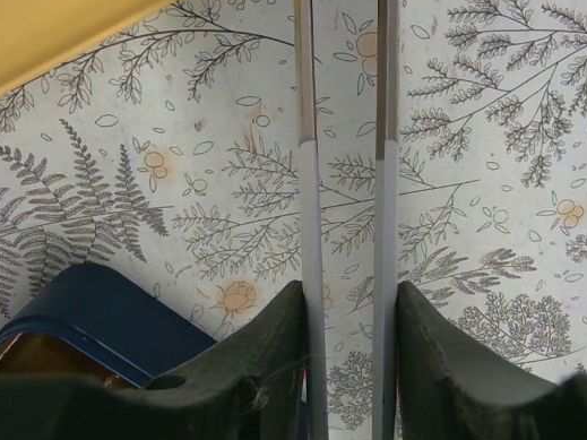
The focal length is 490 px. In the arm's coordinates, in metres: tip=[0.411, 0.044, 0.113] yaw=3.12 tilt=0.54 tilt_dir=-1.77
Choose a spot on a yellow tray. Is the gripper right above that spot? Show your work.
Yellow tray: pixel (33, 5)
Where the gripper would land: (330, 195)
Offset right in the image: about -0.124 m
Offset up in the image: about 0.090 m
Image right, in the arm's axes = (cos(yaw), sin(yaw)) = (cos(3.12), sin(3.12)) = (-1.000, 0.022)
Image up, in the arm's axes = (-sin(yaw), cos(yaw)) = (-0.022, -1.000)
Move = offset right * image right + offset up * image up = -0.124 * (-1.000, 0.022) + 0.090 * (-0.022, -1.000) = (0.122, -0.093) m
New position = tip + move = (0.411, 0.044) + (0.122, -0.093) = (0.533, -0.049) m
Distance to move = sqrt(0.122^2 + (-0.093)^2) = 0.153 m
Lined up (within 0.02 m)? 0.153 >= 0.02, so no
